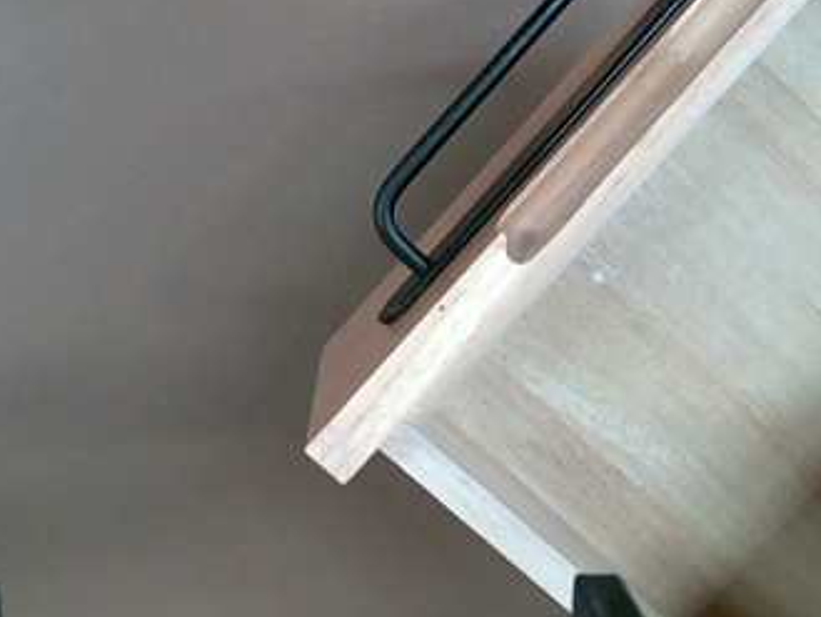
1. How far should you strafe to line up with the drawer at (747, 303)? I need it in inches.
About 6.9in to the right.
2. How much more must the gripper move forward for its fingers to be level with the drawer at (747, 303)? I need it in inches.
Roughly 9.3in ahead of the tips.
